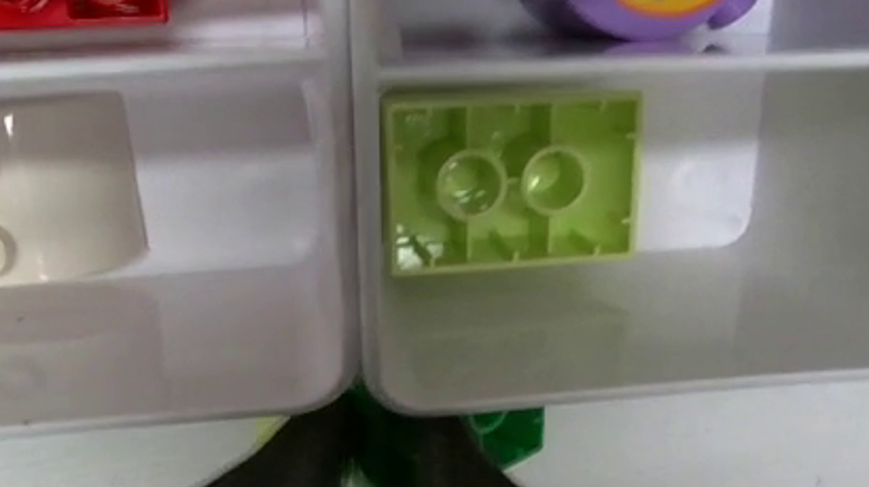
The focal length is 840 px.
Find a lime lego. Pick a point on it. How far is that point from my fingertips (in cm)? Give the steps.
Where the fingertips would meet: at (380, 410), depth ~ 14.9 cm
Lime lego: at (513, 181), depth ~ 15.6 cm
Forward = object depth - fingertip depth = 15.6 - 14.9 = 0.7 cm
Right of the fingertips ~ 2.5 cm
Down from the fingertips ~ -4.2 cm
Total distance = sqrt(forward**2 + right**2 + down**2) = sqrt(0.7**2 + 2.5**2 + (-4.2)**2) = 4.9 cm
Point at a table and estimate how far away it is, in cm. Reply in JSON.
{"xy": [850, 458], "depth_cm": 21.5}
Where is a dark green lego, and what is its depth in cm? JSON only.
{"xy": [386, 483], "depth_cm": 14.5}
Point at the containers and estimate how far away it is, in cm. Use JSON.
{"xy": [348, 225], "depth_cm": 9.4}
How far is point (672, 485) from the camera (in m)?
0.21
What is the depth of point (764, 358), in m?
0.13
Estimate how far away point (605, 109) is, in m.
0.15
